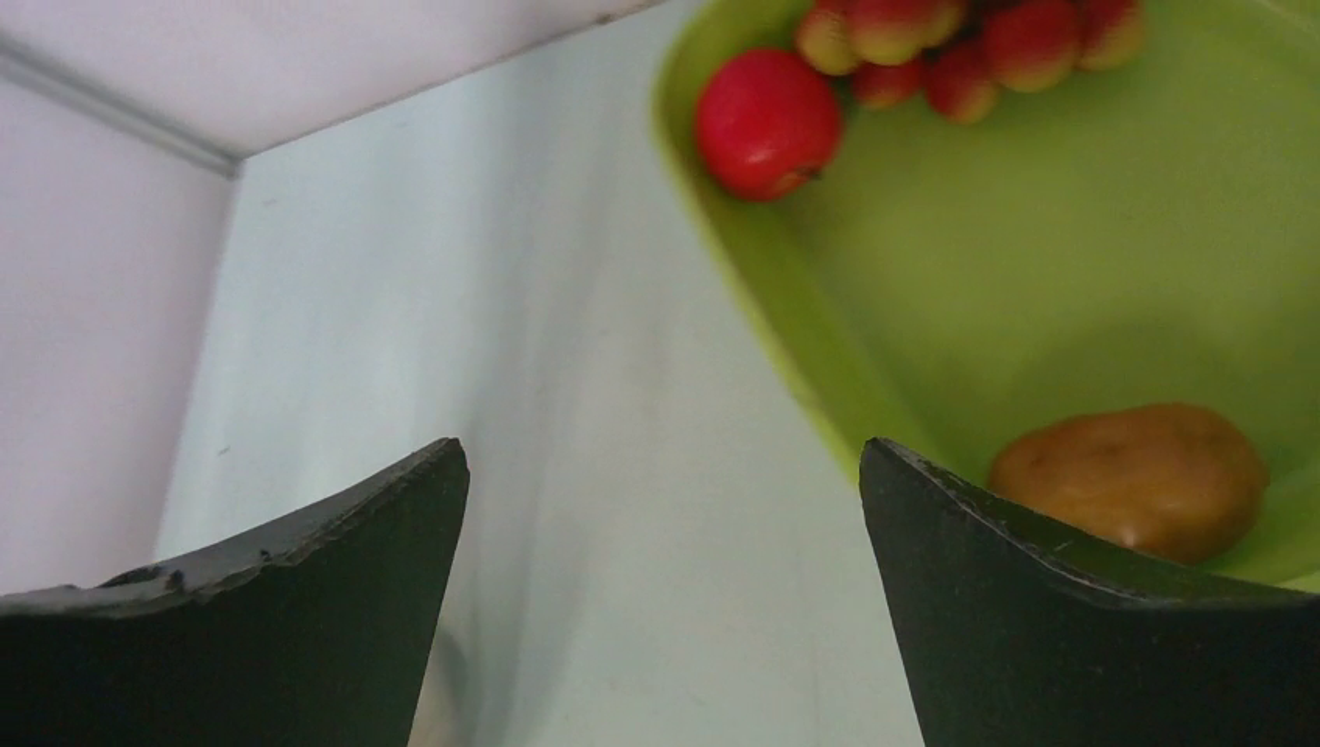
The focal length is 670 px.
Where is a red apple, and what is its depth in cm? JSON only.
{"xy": [768, 105], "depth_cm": 33.4}
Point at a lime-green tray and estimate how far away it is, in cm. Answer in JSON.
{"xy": [1029, 268], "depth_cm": 31.7}
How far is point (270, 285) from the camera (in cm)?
66.2
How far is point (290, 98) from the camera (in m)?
0.65
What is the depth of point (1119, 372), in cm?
28.9
